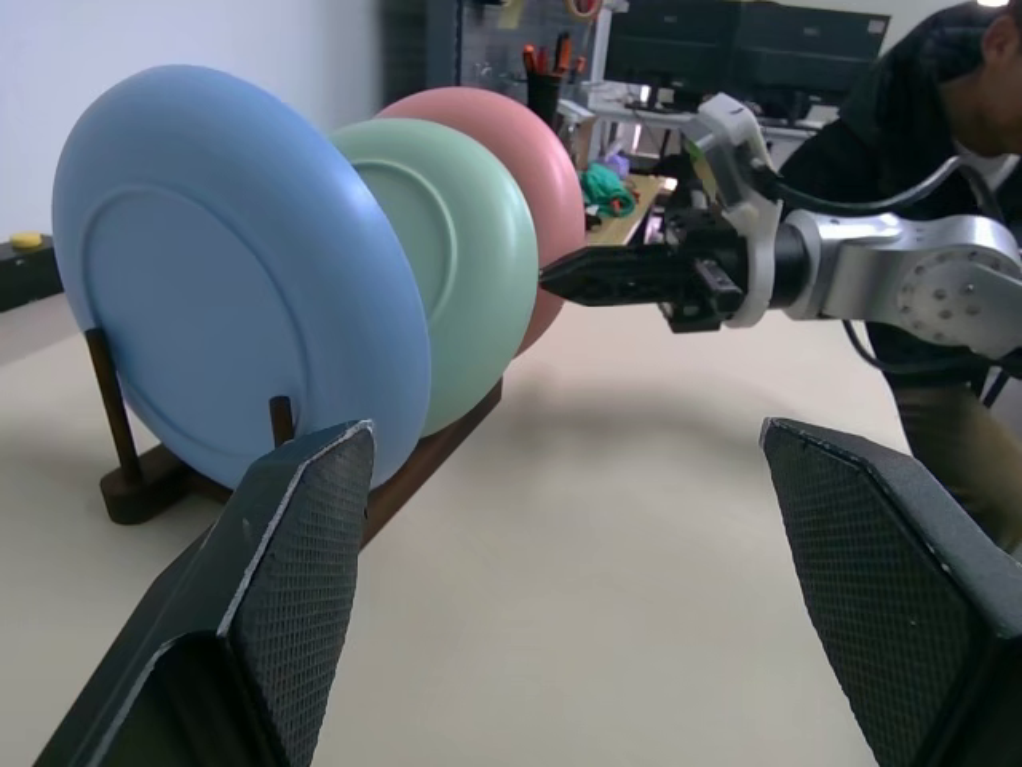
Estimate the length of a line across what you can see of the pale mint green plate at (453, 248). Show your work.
True size ≈ 12.2 cm
Edge pixels: (414, 121), (495, 382)
Size in the image = sqrt((495 - 414)^2 + (382 - 121)^2) = 273 px
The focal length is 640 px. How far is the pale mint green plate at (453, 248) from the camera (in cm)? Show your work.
Depth = focal length * true size / size in the image = 640 * 12.2 / 273 = 28.6 cm
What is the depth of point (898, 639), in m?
0.066
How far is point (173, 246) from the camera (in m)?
0.219
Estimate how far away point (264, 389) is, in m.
0.234
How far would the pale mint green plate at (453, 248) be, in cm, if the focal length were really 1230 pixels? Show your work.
Depth = focal length * true size / size in the image = 1230 * 12.2 / 273 = 55.0 cm
